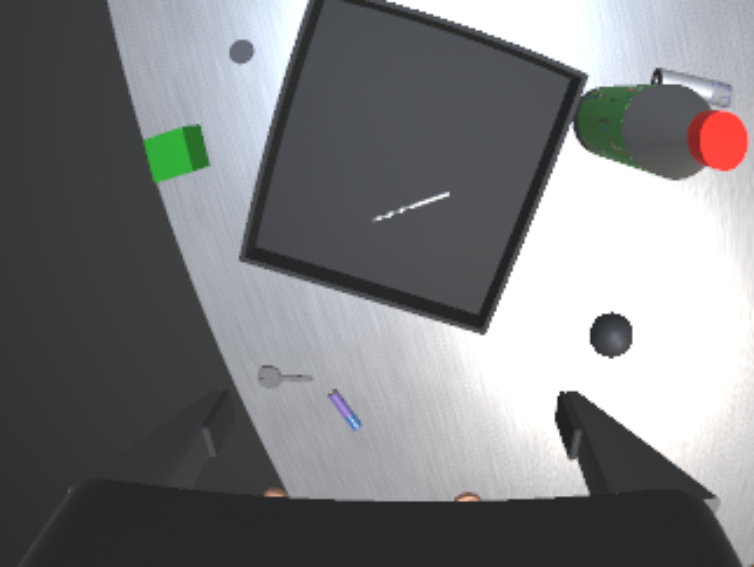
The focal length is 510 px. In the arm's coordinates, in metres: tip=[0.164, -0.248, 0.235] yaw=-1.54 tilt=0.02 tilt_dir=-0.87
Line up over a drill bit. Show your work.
Drill bit: pixel (413, 205)
Where the gripper would land: (408, 208)
Offset right in the picture: about 0.004 m
Offset up in the picture: about 0.003 m
Picture right, in the arm's axes = (cos(yaw), sin(yaw)) = (cos(-1.54), sin(-1.54)) = (0.031, -1.000)
Picture up, in the arm's axes = (-sin(yaw), cos(yaw)) = (1.000, 0.031)
Move = offset right * picture right + offset up * picture up = 0.004 * (0.031, -1.000) + 0.003 * (1.000, 0.031) = (0.003, -0.004) m
Goal = tip + move = (0.164, -0.248) + (0.003, -0.004) = (0.167, -0.252) m
Length of the move = sqrt(0.003^2 + (-0.004)^2) = 0.005 m
Lined up before the move (within 0.02 m)? 0.005 < 0.02, so yes
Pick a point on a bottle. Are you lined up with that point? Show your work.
Bottle: pixel (659, 130)
Where the gripper would land: (408, 208)
Offset right in the picture: about 0.137 m
Offset up in the picture: about 0.074 m
Picture right, in the arm's axes = (cos(yaw), sin(yaw)) = (cos(-1.54), sin(-1.54)) = (0.031, -1.000)
Picture up, in the arm's axes = (-sin(yaw), cos(yaw)) = (1.000, 0.031)
Move = offset right * picture right + offset up * picture up = 0.137 * (0.031, -1.000) + 0.074 * (1.000, 0.031) = (0.078, -0.135) m
Goal = tip + move = (0.164, -0.248) + (0.078, -0.135) = (0.242, -0.383) m
Length of the move = sqrt(0.078^2 + (-0.135)^2) = 0.156 m
Lined up (within 0.02 m)? 0.156 >= 0.02, so no
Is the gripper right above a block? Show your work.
Block: pixel (176, 153)
Where the gripper would land: (408, 208)
Offset right in the picture: about -0.172 m
Offset up in the picture: about 0.057 m
Picture right, in the arm's axes = (cos(yaw), sin(yaw)) = (cos(-1.54), sin(-1.54)) = (0.031, -1.000)
Picture up, in the arm's axes = (-sin(yaw), cos(yaw)) = (1.000, 0.031)
Move = offset right * picture right + offset up * picture up = -0.172 * (0.031, -1.000) + 0.057 * (1.000, 0.031) = (0.052, 0.174) m
Goal = tip + move = (0.164, -0.248) + (0.052, 0.174) = (0.216, -0.074) m
Length of the move = sqrt(0.052^2 + 0.174^2) = 0.182 m
Lined up (within 0.02 m)? 0.182 >= 0.02, so no
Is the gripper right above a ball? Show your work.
Ball: pixel (612, 336)
Where the gripper would land: (408, 208)
Offset right in the picture: about 0.168 m
Offset up in the picture: about -0.097 m
Picture right, in the arm's axes = (cos(yaw), sin(yaw)) = (cos(-1.54), sin(-1.54)) = (0.031, -1.000)
Picture up, in the arm's axes = (-sin(yaw), cos(yaw)) = (1.000, 0.031)
Move = offset right * picture right + offset up * picture up = 0.168 * (0.031, -1.000) + (-0.097) * (1.000, 0.031) = (-0.092, -0.171) m
Goal = tip + move = (0.164, -0.248) + (-0.092, -0.171) = (0.072, -0.419) m
Length of the move = sqrt((-0.092)^2 + (-0.171)^2) = 0.194 m
Lined up (within 0.02 m)? 0.194 >= 0.02, so no
